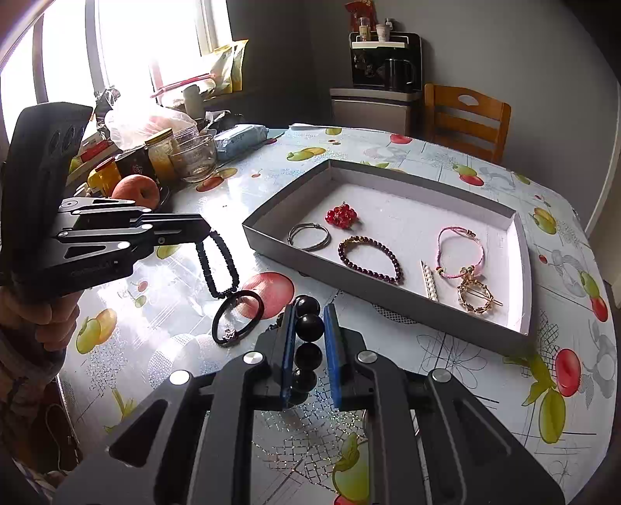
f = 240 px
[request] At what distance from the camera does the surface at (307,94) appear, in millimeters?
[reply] 1295 mm from the camera.
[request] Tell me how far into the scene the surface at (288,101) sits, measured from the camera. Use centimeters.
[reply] The depth is 119.3 cm.
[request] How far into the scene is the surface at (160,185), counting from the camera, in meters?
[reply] Estimated at 0.437 m.
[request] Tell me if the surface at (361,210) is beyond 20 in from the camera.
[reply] no
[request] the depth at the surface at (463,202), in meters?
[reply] It's 0.268 m away.
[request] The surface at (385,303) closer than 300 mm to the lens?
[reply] yes
